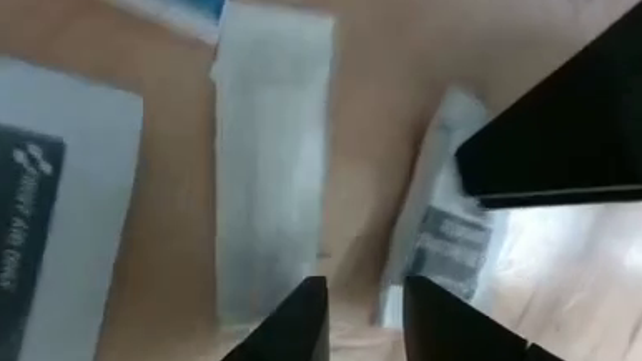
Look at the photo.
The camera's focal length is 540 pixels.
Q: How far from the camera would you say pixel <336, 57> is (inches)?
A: 4.2 inches
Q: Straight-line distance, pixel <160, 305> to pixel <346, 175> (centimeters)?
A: 4.4 centimeters
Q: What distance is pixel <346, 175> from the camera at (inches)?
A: 4.4 inches
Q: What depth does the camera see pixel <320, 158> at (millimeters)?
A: 107 millimeters
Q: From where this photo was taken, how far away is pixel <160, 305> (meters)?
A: 0.090 meters
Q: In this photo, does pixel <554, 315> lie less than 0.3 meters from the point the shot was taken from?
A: yes
